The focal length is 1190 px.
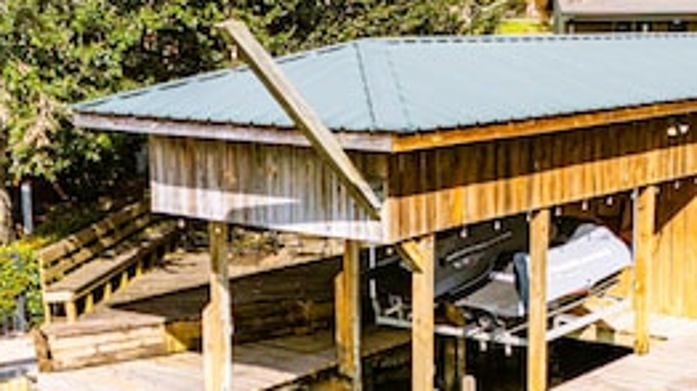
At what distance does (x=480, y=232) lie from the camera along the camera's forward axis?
20392 mm

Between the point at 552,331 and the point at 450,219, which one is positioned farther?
the point at 552,331

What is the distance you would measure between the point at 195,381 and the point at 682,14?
121ft

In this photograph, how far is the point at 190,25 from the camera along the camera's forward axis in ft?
73.6

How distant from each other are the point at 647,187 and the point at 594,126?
8.04ft

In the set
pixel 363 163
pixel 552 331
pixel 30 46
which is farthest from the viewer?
pixel 30 46

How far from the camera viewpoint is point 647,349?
738 inches

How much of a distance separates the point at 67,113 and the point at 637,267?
33.0 ft

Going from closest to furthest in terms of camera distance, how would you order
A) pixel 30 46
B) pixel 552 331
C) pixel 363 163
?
pixel 363 163 < pixel 552 331 < pixel 30 46

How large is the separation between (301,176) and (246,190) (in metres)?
1.04

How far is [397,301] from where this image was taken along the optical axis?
64.8 ft

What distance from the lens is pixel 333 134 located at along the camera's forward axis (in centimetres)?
1394

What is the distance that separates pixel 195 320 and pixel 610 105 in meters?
7.82

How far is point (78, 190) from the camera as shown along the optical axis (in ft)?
94.7

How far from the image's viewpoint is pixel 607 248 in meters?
20.3

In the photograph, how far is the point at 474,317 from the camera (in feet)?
63.3

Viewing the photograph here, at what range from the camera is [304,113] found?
43.2 ft

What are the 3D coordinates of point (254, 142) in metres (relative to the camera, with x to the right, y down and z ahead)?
(-1.15, -0.66, 15.21)

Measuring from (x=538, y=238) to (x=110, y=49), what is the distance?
936 cm

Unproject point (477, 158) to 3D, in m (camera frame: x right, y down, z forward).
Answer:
(1.68, -0.48, 15.39)

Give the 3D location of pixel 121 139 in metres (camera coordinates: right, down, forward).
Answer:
(-4.69, -1.16, 25.97)

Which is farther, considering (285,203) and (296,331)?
(296,331)
